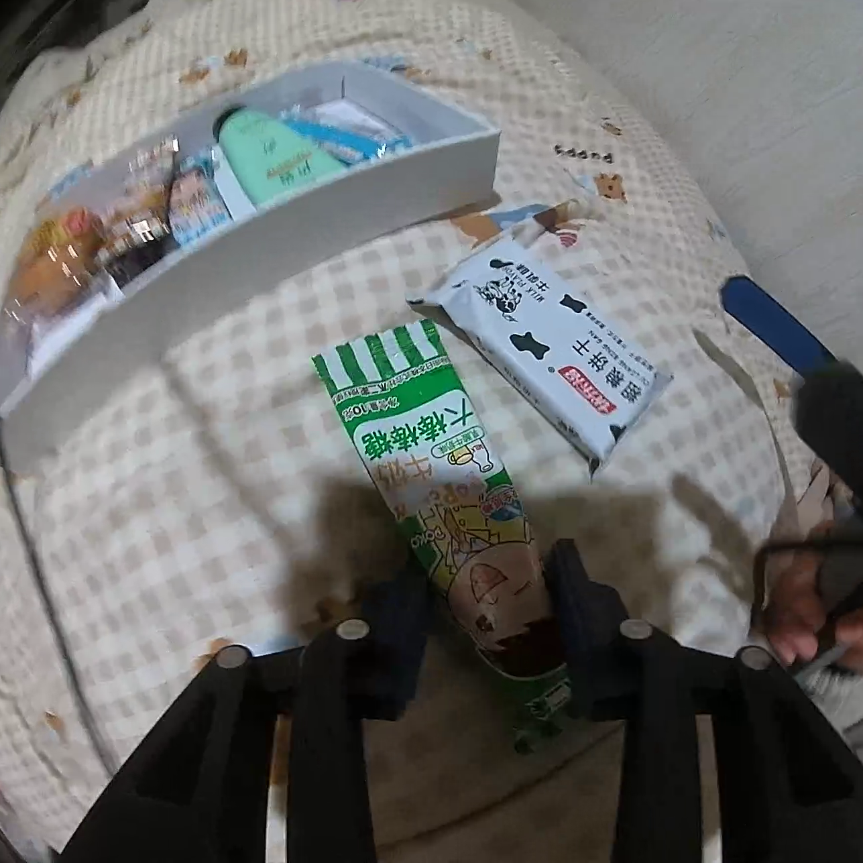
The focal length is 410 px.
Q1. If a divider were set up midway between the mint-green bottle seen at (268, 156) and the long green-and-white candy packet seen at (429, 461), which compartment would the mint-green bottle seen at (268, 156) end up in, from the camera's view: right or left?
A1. Left

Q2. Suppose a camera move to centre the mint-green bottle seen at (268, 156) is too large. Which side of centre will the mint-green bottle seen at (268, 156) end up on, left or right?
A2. Right

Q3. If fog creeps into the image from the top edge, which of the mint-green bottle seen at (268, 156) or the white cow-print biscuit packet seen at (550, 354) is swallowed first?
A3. The mint-green bottle

